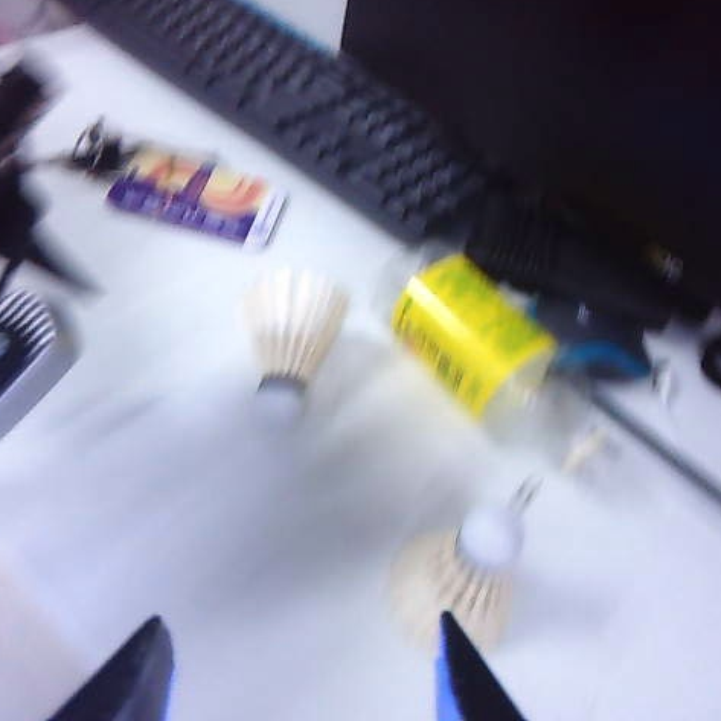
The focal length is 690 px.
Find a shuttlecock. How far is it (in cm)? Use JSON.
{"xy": [293, 308], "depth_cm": 38.8}
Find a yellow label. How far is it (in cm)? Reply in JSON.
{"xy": [455, 320], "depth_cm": 39.5}
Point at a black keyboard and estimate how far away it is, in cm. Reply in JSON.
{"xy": [302, 99], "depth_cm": 55.1}
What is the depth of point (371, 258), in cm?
49.2
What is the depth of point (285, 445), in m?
0.385
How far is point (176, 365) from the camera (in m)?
0.405
